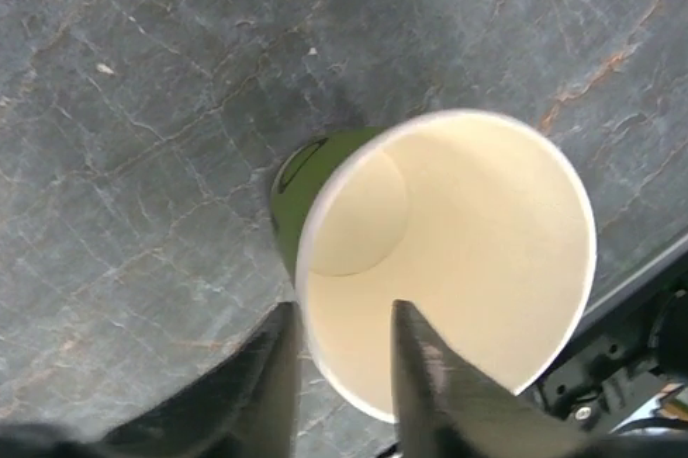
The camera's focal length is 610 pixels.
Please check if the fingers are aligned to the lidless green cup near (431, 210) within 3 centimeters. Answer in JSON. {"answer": false}
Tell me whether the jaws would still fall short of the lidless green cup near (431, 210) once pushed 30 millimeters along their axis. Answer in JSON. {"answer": true}
